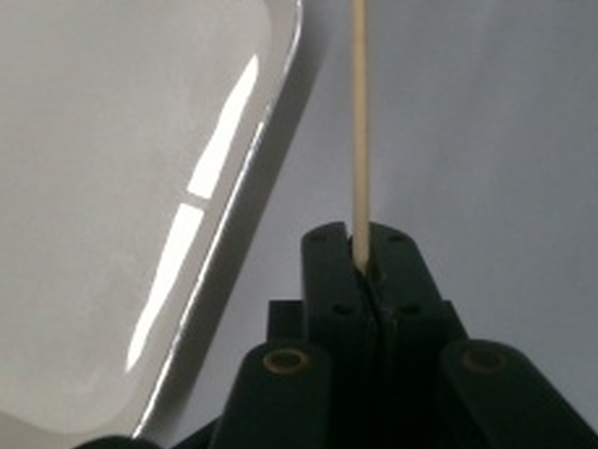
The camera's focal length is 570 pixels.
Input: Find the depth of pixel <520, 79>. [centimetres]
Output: Approximately 15.0 centimetres
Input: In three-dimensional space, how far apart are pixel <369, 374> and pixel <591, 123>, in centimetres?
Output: Approximately 10.6 centimetres
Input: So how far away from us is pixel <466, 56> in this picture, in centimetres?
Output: Approximately 15.2 centimetres
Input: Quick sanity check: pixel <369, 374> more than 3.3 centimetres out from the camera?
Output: Yes
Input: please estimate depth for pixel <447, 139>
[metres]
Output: Approximately 0.151 metres
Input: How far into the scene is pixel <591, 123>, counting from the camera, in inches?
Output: Approximately 5.9 inches
